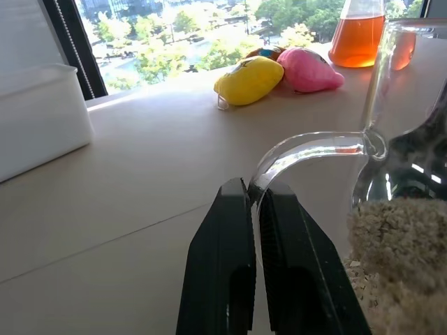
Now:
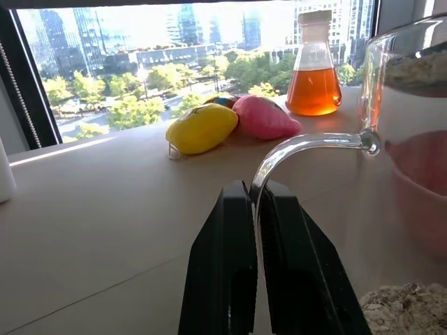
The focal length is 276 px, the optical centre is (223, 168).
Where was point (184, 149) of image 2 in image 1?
[233, 101]
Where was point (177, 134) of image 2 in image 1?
[227, 87]
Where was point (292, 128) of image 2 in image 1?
[336, 82]
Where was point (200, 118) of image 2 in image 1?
[248, 71]
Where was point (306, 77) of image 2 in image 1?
[353, 26]
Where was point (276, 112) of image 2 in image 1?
[321, 65]
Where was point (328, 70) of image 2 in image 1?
[377, 19]
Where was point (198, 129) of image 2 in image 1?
[247, 82]
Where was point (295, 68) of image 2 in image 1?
[342, 16]
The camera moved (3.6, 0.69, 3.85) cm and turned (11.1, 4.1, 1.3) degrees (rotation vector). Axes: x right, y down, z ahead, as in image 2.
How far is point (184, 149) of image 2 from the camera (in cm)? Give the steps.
Same point in image 1: (233, 101)
Lens distortion: small
Without the rotation = (233, 101) rotated by (-11.1, -4.1, -1.3) degrees = (212, 156)
Disparity in x = 212 - 184 = 28 px
Pixels from centre = 212 - 223 = -11 px
Depth = (focal length × move right - pixels from centre × move ahead) / disparity = (276 × 3.6 - (-11) × 3.85) / 28 = (993.6 - (-42.35)) / 28 = 1035.95 / 28 = 37.0 cm
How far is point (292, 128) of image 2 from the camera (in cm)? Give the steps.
Same point in image 1: (336, 82)
Lens distortion: small
Without the rotation = (336, 82) rotated by (-11.1, -4.1, -1.3) degrees = (308, 137)
Disparity in x = 308 - 292 = 16 px
Pixels from centre = 308 - 223 = 85 px
Depth = (focal length × move right - pixels from centre × move ahead) / disparity = (276 × 3.6 - 85 × 3.85) / 16 = (993.6 - 327.25) / 16 = 666.35 / 16 = 41.6 cm
